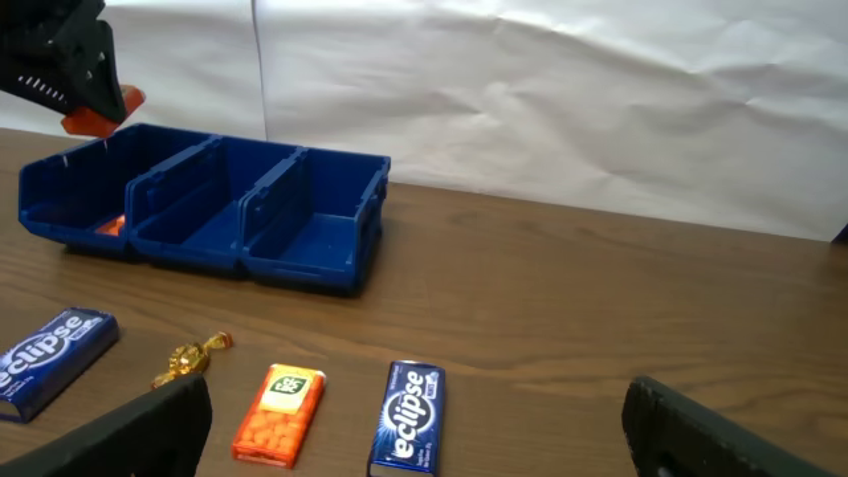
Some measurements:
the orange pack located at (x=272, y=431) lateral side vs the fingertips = left
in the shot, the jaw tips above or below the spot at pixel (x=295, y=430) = above
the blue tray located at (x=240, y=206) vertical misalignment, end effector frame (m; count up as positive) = -0.070
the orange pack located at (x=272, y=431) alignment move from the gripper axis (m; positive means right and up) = (-0.091, -0.146)
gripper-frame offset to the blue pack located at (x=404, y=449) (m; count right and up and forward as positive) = (-0.011, -0.142, +0.084)
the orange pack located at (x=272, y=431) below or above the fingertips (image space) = below
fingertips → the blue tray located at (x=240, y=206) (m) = 0.307
